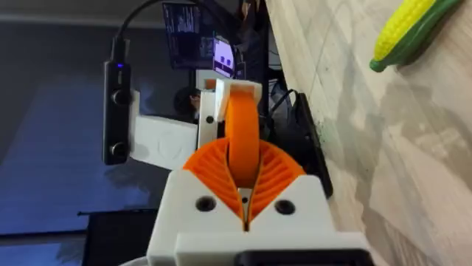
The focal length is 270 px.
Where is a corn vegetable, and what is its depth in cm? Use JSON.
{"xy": [409, 33], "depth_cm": 22.0}
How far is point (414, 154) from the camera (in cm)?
24.6
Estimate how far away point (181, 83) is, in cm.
235.9
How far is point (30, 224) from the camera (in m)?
1.786
